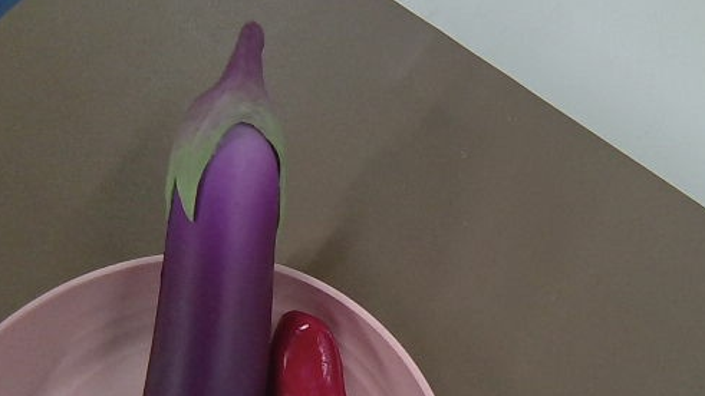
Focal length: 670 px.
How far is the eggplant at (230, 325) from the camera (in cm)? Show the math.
Real size ≈ 3.6 cm
Edge pixels: (157, 312), (270, 333)
Size in pixels = √((270 − 157)² + (333 − 312)²) = 115 px
Distance = focal length × real size ÷ size in pixels = 670 × 3.6 ÷ 115 = 21.0 cm
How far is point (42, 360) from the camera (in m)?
0.251
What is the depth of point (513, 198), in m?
0.296
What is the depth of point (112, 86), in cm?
30.4
